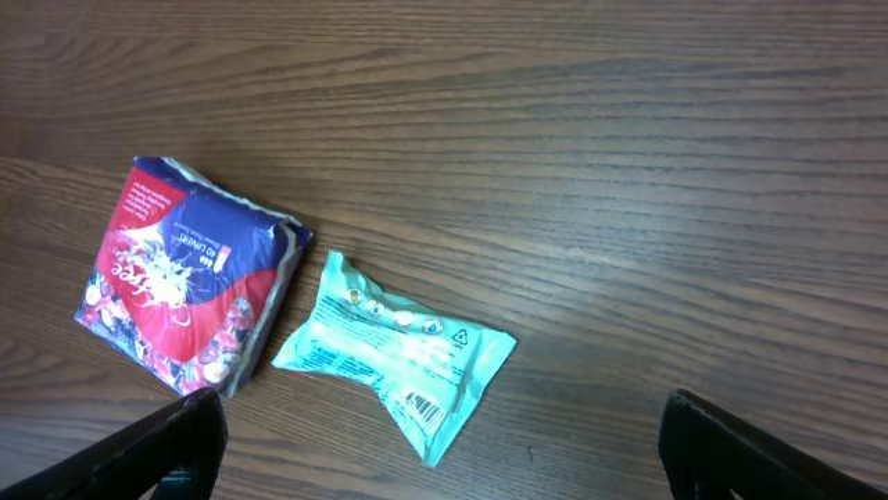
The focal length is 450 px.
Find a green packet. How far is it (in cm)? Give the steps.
Location: (375, 339)
Endpoints: (317, 304), (476, 405)
Span in the image = sqrt((476 - 317)**2 + (405 - 304)**2) = 188 px
Real span ~ 11.7 cm
Distance = focal length * real span / span in the image = 450 * 11.7 / 188 = 28.0 cm
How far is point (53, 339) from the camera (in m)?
0.384
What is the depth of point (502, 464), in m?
0.266
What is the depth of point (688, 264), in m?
0.249
